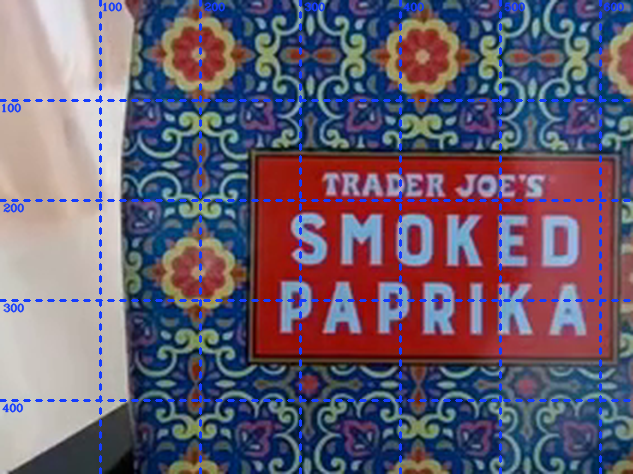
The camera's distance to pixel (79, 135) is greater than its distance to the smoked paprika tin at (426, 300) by twenty centimetres.
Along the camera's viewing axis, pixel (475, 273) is seven centimetres out.
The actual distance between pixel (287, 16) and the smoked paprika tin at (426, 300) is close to three centimetres.
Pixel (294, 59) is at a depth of eight centimetres.
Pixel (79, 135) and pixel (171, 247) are twenty-one centimetres apart.
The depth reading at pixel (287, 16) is eight centimetres.
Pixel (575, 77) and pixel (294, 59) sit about three centimetres from each other.
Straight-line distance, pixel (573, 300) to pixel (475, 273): one centimetre.
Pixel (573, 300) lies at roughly seven centimetres from the camera.
